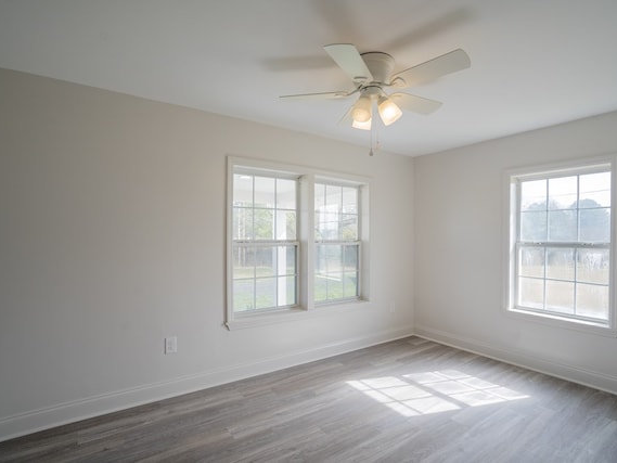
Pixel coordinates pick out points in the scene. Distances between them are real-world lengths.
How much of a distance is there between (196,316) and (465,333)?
10.3 feet

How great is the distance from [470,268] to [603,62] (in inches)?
94.8

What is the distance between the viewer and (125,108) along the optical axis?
2512 mm

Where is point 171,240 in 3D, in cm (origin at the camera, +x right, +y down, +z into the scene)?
(-115, 7, 270)

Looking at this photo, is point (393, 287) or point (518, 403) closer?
point (518, 403)

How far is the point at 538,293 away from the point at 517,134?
170cm

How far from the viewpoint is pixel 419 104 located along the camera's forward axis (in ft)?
7.08

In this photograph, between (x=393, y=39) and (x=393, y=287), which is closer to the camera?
(x=393, y=39)

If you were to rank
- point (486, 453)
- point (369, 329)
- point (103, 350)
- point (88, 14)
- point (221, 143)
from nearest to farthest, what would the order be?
point (88, 14) < point (486, 453) < point (103, 350) < point (221, 143) < point (369, 329)

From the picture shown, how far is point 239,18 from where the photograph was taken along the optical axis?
1.64 m

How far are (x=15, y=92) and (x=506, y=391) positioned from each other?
4.44 meters

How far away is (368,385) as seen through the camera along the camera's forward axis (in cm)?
293

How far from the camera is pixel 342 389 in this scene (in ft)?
9.35

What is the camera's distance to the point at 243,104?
2719 millimetres

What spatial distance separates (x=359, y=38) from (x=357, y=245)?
2.64 meters

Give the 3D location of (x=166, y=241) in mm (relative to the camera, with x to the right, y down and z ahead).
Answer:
(-1189, 81, 2671)

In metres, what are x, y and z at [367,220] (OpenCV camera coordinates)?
(0.74, -0.14, 4.03)

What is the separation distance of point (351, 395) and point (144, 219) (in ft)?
7.45

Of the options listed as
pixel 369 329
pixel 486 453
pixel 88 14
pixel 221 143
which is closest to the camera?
pixel 88 14

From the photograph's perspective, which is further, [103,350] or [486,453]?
[103,350]

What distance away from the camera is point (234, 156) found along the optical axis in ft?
9.87

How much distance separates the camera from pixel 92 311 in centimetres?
238

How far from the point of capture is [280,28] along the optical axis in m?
1.71
